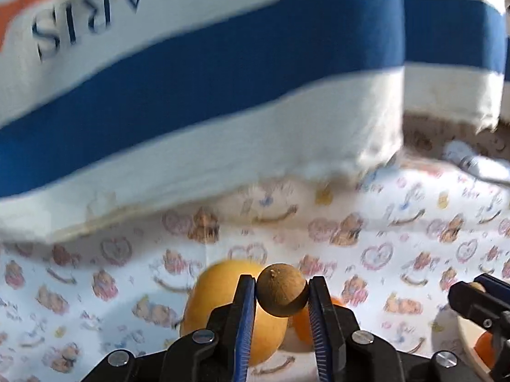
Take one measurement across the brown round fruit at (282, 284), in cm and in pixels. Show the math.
Real span: about 2.3 cm
Opposite edges: (282, 263), (282, 316)
Apparent span = 316 - 263 = 53 px
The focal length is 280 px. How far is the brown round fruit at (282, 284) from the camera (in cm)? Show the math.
Distance = focal length * real span / apparent span = 280 * 2.3 / 53 = 12.2 cm
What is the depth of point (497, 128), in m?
0.377
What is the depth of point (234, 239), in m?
0.251
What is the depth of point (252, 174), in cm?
16.5
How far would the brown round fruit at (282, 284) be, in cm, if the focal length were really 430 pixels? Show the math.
Distance = focal length * real span / apparent span = 430 * 2.3 / 53 = 18.7 cm
